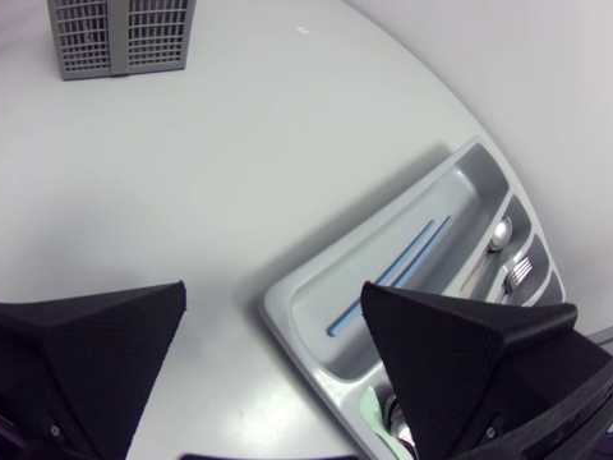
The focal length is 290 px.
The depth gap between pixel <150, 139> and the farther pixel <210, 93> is 45mm.
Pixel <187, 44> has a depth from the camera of 228mm.
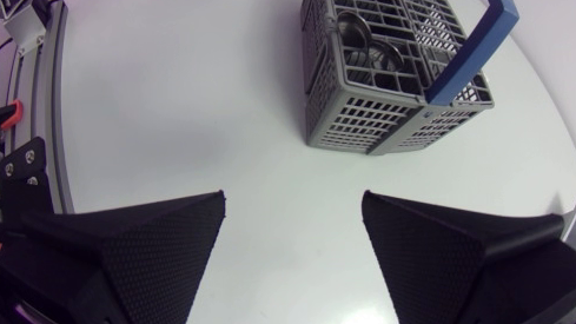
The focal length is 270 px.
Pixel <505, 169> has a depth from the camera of 304mm.
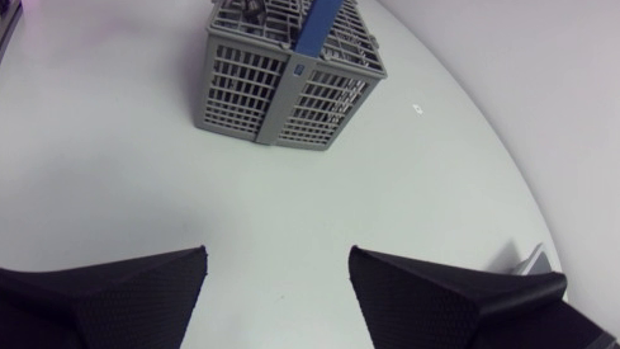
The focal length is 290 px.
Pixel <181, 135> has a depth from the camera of 259mm.
